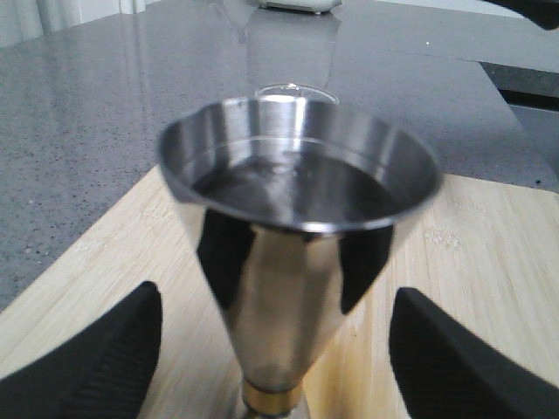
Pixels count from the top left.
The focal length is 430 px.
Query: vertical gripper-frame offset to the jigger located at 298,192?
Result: up by 4 centimetres
